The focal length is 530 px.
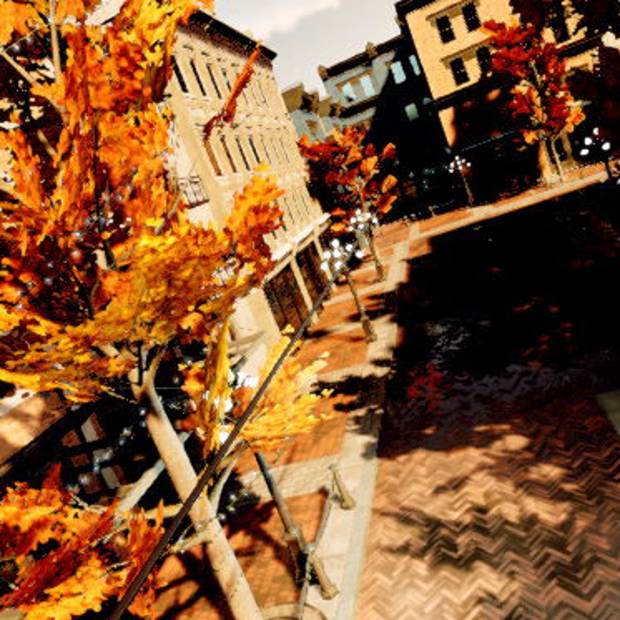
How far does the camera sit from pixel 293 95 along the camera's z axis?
30.4 metres

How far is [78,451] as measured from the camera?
9.72m

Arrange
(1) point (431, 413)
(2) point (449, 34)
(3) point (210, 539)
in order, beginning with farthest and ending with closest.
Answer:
(2) point (449, 34)
(1) point (431, 413)
(3) point (210, 539)

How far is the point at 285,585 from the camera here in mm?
8907

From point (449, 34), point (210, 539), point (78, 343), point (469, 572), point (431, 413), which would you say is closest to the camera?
point (78, 343)

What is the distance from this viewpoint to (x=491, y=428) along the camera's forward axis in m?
11.2

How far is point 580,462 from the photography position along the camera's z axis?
924 cm

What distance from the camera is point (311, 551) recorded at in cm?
812

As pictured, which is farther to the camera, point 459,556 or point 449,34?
point 449,34

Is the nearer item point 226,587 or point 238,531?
point 226,587

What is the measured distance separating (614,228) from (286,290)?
1268cm

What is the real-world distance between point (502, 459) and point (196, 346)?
914 centimetres

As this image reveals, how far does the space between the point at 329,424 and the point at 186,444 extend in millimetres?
3718

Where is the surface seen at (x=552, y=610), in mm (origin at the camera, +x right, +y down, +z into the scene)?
(2971, 3661, 6969)

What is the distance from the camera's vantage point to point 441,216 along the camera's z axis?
38.7m

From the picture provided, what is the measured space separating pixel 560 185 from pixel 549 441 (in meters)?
27.2

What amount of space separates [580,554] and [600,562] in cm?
27

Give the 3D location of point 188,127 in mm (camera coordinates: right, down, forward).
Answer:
(-3965, -5996, 16798)

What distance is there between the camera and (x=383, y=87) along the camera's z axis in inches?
1863

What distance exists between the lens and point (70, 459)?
10.1m

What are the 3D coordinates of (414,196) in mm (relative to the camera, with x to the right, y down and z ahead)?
(10029, -11003, 50755)

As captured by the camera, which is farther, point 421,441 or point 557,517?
point 421,441

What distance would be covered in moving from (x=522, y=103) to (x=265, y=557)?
3061cm
